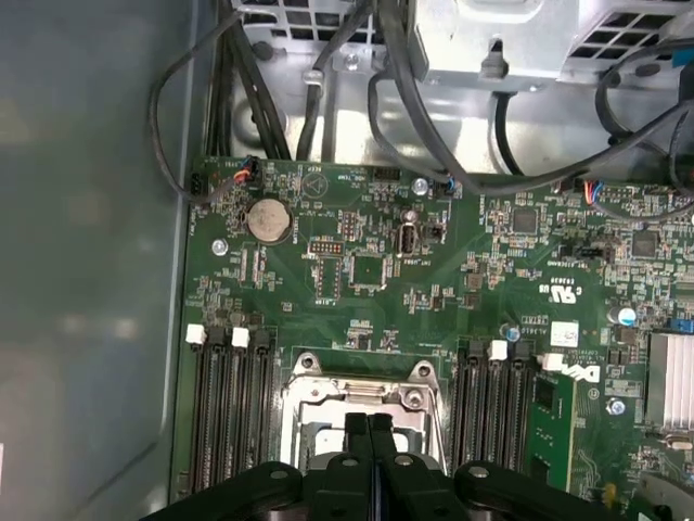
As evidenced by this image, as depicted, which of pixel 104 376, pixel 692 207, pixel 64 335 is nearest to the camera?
pixel 64 335

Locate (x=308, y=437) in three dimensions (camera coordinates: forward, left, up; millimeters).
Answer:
(202, 17, -81)

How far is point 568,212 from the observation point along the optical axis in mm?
206

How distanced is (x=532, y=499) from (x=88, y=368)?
0.136m

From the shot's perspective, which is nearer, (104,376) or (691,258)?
(104,376)

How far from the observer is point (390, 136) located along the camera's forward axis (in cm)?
22.1

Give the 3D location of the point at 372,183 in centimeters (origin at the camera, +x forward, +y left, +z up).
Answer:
(20.8, -1.4, 3.9)

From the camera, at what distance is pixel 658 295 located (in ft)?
0.672

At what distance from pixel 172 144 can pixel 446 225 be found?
0.431ft

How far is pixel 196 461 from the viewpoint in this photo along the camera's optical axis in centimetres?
20.4

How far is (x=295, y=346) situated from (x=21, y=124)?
0.138 meters

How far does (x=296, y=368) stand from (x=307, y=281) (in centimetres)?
4.2

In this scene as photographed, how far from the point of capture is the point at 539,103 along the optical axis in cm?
22.1

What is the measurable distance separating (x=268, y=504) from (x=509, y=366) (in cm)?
13.8

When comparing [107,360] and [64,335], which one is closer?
[64,335]

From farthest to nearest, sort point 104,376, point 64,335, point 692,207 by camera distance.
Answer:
point 692,207, point 104,376, point 64,335

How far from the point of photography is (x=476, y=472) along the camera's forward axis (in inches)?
4.23

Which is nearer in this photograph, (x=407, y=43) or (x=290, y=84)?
(x=407, y=43)

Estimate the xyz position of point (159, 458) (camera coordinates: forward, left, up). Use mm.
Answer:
(198, 85, -89)

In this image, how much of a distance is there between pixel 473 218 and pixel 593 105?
9.2 centimetres

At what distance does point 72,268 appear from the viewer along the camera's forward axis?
5.08 inches

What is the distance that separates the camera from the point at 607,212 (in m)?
0.190

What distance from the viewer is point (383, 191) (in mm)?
208
